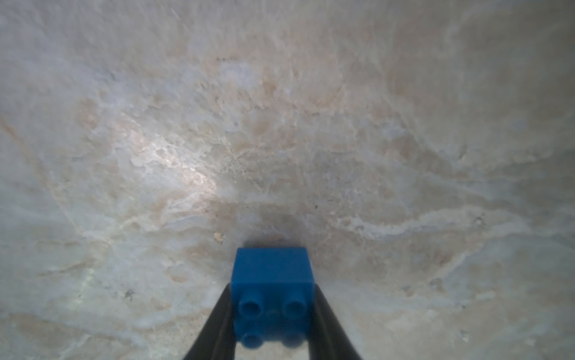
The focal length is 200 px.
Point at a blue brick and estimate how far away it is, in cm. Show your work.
Pixel: (272, 276)
Edges: (231, 298), (312, 297)
Span in the image = √((312 - 231)² + (298 - 297)²) = 81 px
Real span ≈ 3.1 cm
Distance from the camera = focal length · real span / span in the image = 200 · 3.1 / 81 = 7.7 cm
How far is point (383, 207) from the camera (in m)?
0.091
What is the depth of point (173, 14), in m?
0.067
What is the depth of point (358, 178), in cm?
8.6
